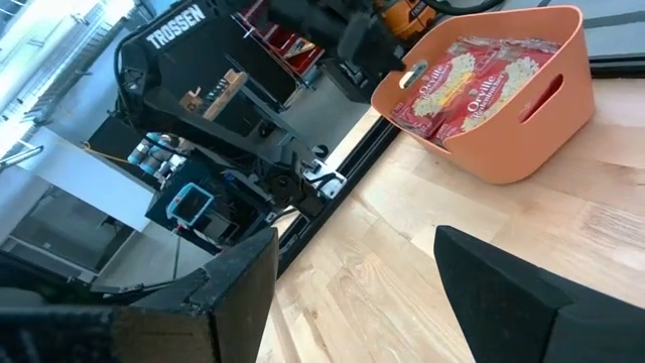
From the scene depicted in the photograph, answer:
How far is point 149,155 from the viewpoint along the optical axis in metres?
2.383

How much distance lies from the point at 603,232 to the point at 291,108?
4.258 metres

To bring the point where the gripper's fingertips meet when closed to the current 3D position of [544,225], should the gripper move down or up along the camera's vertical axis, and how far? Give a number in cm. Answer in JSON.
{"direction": "down", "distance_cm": 2.5}

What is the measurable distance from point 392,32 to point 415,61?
2.564 m

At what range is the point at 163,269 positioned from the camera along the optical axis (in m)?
3.793

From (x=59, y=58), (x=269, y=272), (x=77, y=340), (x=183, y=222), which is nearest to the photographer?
(x=77, y=340)

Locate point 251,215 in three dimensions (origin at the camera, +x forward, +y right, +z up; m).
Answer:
(2.772, -0.616, -0.270)

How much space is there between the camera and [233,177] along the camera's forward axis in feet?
8.790

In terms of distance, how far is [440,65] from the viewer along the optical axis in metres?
0.514

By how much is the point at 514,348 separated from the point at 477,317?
14 millimetres

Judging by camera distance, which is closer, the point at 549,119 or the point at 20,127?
the point at 549,119

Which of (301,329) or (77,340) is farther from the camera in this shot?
(301,329)

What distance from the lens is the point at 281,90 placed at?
13.144 ft

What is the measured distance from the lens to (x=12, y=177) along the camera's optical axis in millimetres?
4158

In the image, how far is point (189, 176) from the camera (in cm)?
242.5

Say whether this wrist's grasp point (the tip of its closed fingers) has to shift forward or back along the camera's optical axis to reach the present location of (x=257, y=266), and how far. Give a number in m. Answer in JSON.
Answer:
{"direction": "back", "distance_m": 0.028}

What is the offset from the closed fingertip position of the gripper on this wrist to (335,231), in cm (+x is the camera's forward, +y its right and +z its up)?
(49.3, 1.0, -7.0)

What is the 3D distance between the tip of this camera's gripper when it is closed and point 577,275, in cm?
29.2

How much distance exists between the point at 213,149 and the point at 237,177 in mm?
2210

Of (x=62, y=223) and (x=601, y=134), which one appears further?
(x=62, y=223)

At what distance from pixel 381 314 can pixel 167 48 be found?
0.461 metres

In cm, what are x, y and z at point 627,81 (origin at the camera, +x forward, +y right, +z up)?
(36.8, 34.5, 11.6)

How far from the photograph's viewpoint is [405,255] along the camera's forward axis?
448 millimetres

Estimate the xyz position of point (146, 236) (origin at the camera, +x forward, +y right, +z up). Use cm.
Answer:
(504.5, -276.1, -82.5)

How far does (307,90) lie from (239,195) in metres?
2.201

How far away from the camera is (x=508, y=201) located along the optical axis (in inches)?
15.18

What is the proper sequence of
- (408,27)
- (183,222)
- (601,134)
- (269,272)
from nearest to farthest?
(269,272) < (601,134) < (183,222) < (408,27)
